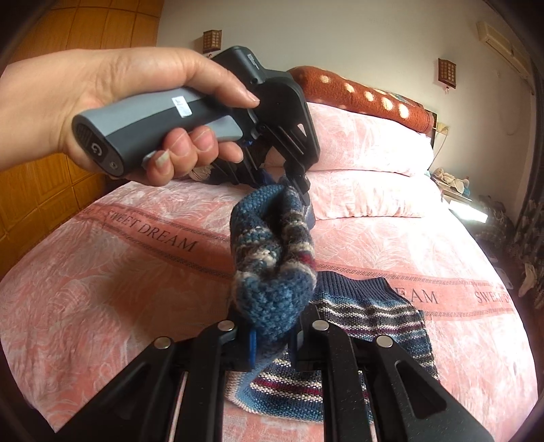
Estimate the true distance between the surface at column 204, row 226 and the brown dotted blanket at column 367, row 98.
1) 282 mm
2) 612 mm
3) 1324 mm
4) 2867 mm
2
Camera distance of the brown dotted blanket at column 367, row 98?
1) 1059 mm
2) 483 mm
2
What's the length of the vector from the surface at column 314, row 335 to the surface at column 281, row 288?
24 mm
distance the surface at column 432, row 283 and the surface at column 408, row 290
1) 105 mm
2) 810 mm
3) 410 mm
4) 208 mm
1
Is the surface at column 281, row 288 more distant from the camera than 48 mm?
1) No
2) Yes
2
the depth at the surface at column 269, row 99?
1) 73 mm
2) 147 mm
2
Q: distance between the surface at column 408, row 150 and the surface at column 269, row 99?
1) 923 mm
2) 432 mm
3) 296 mm
4) 631 mm
4
please estimate depth for the surface at column 314, row 335
1) 156 mm
2) 108 mm
3) 225 mm
4) 75 mm
4
